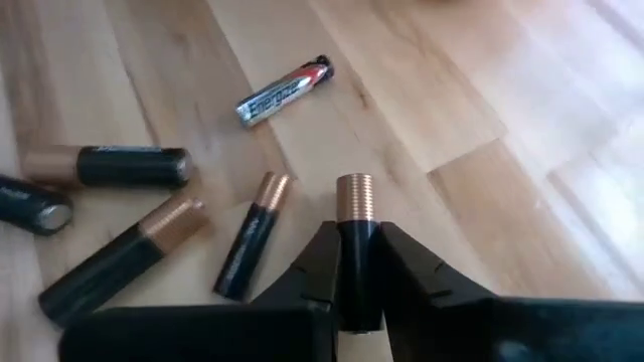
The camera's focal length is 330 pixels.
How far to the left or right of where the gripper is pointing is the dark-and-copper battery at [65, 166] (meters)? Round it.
0.10 m left to line up with the dark-and-copper battery at [65, 166].
